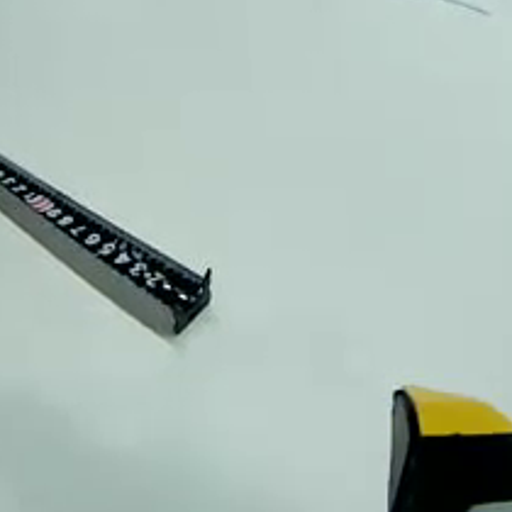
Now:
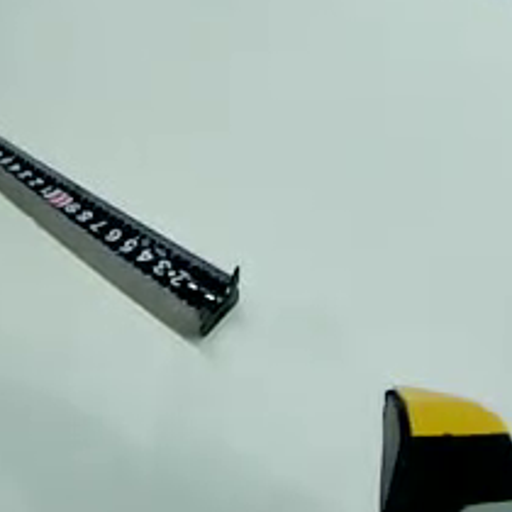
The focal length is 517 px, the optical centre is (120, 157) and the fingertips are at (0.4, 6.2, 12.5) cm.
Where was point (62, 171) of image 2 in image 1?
[43, 178]
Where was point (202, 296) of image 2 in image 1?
[175, 296]
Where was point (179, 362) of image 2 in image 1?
[155, 361]
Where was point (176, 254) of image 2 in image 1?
[152, 257]
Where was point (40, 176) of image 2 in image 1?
[22, 183]
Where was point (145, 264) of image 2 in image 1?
[122, 266]
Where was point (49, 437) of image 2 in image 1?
[32, 432]
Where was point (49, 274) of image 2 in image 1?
[29, 276]
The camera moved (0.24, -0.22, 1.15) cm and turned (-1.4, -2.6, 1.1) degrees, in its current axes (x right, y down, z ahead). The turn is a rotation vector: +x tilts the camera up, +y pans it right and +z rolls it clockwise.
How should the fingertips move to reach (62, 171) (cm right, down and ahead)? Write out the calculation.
Same point in image 1: (43, 178)
Lens distortion: small
Without the rotation = (43, 178) rotated by (1.4, 2.6, -1.1) degrees = (67, 167)
Shift in x = 67 - 62 = 5 px, too small to triangulate
Depth by eye: about 28.9 cm
Right of the camera = (x - centre x) * depth / focal length = (62 - 120) * 28.9 / 517 = -3.2 cm
Down from the camera = (y - centre y) * depth / focal length = (171 - 157) * 28.9 / 517 = 0.8 cm
From the fingertips = (right, down, depth) - fingertips = (-3.2, 0.8, 28.9) - (0.4, 6.2, 12.5) = (-3.6, -5.4, 16.4) cm
If I closed now, would that point be between the fingertips? no
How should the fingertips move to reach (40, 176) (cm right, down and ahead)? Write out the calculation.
Same point in image 1: (22, 183)
Lens distortion: small
Without the rotation = (22, 183) rotated by (1.4, 2.6, -1.1) degrees = (47, 172)
Shift in x = 47 - 40 = 7 px, too small to triangulate
Depth by eye: about 27.6 cm
Right of the camera = (x - centre x) * depth / focal length = (40 - 120) * 27.6 / 517 = -4.3 cm
Down from the camera = (y - centre y) * depth / focal length = (176 - 157) * 27.6 / 517 = 1.0 cm
From the fingertips = (right, down, depth) - fingertips = (-4.3, 1.0, 27.6) - (0.4, 6.2, 12.5) = (-4.7, -5.2, 15.1) cm
If I closed now, would that point be between the fingertips? no
